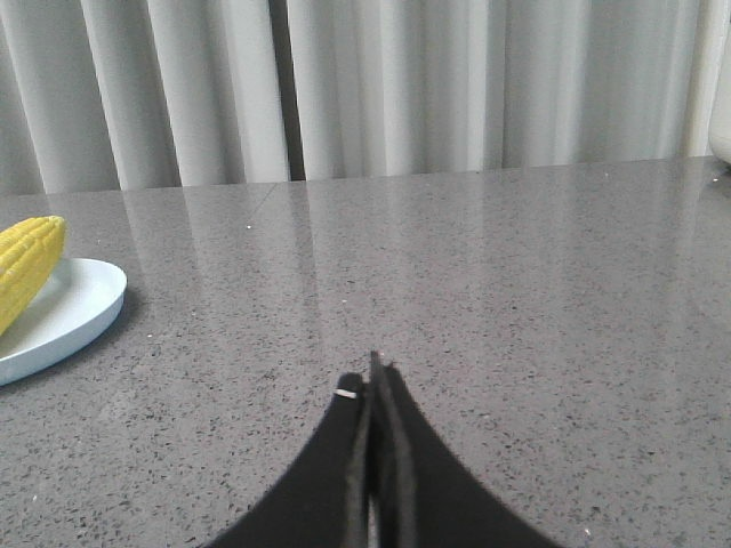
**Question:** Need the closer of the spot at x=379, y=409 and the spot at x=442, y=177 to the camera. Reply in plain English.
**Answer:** The spot at x=379, y=409, I think.

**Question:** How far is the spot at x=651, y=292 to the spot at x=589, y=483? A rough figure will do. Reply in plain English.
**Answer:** I get 20 cm.

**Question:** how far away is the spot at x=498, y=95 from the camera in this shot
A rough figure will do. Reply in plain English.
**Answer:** Looks like 73 cm.

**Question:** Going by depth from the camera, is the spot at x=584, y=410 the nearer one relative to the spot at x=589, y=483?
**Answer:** no

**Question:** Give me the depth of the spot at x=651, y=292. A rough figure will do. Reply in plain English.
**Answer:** 39 cm, roughly.

